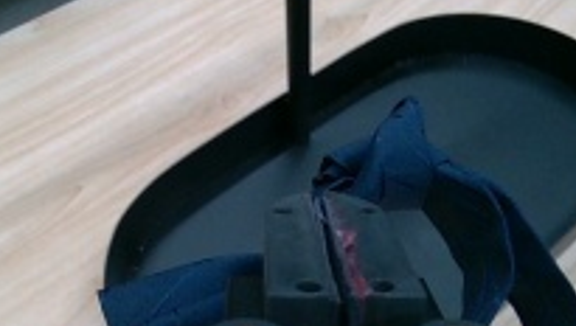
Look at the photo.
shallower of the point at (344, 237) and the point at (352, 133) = point at (344, 237)
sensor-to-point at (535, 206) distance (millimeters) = 313
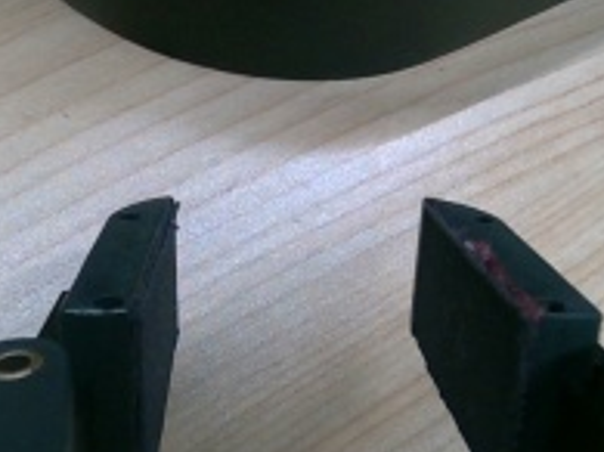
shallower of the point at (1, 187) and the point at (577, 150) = point at (1, 187)
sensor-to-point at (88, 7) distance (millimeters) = 141
